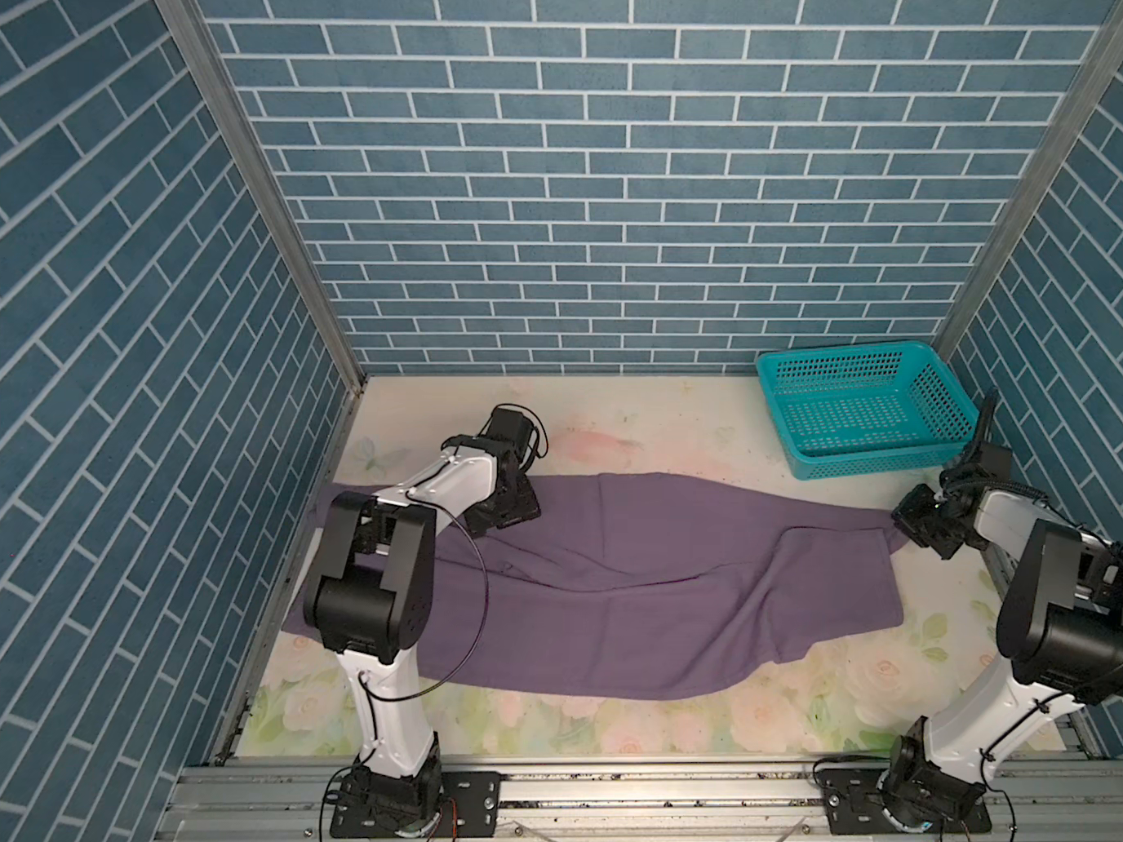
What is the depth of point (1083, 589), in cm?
53.9
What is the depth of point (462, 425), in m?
1.145
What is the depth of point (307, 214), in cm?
99.5
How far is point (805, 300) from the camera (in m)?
1.131
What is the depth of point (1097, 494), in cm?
83.3
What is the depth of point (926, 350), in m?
1.157
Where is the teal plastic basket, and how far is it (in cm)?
(833, 409), 118.8 cm
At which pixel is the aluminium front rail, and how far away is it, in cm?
(1082, 804), 77.1 cm
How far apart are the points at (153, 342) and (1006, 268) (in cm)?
128.0
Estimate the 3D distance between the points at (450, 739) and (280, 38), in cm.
96.0
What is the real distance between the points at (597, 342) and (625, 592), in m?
0.520
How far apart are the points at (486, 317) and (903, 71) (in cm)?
78.0
